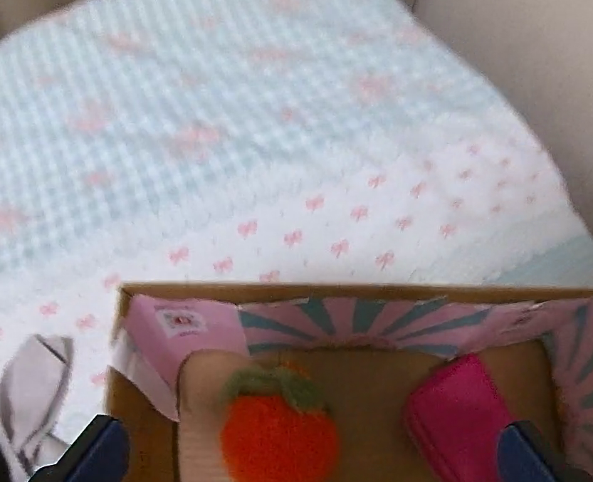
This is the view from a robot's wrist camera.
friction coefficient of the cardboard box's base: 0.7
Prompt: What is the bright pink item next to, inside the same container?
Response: The bright pink item is next to a fuzzy orange object with a green top.

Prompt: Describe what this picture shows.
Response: A cardboard box with a pink and teal striped lining holds a fuzzy orange object with a green top and a bright pink item, on a pale cover with blue checks and small pink bows, with dark gripper tips at the lower edges.

Prompt: how far away is the point seen at [34, 402] from the camera in this shot
Response: 10.9in.

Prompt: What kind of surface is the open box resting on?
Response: It is resting on a soft, patterned cover that looks like bedding.

Prompt: Camera distance of the bed cover seen at [102, 146]?
Response: Around 15.5in.

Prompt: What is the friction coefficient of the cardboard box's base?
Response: 0.7

